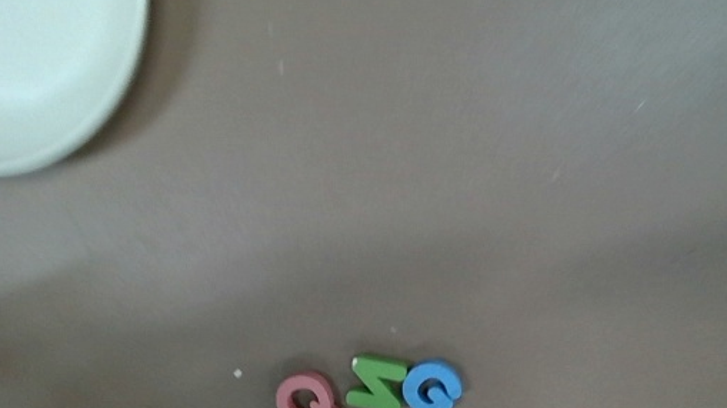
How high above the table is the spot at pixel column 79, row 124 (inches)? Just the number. 0.7
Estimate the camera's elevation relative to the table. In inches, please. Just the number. 11.8
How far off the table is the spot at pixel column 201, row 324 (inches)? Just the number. 0.0
